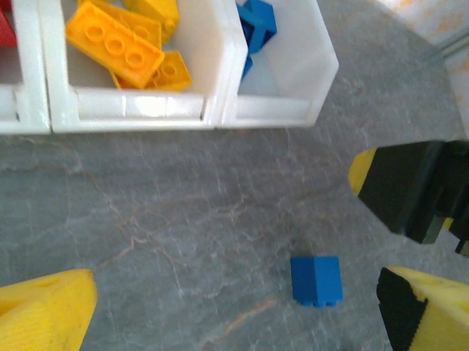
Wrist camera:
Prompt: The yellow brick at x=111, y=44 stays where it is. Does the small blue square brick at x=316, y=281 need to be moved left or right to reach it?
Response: Left.

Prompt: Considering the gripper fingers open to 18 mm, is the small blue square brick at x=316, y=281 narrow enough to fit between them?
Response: No.

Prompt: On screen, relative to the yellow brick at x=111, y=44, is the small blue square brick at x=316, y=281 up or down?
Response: Down.

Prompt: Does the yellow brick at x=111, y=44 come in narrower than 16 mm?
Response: No.

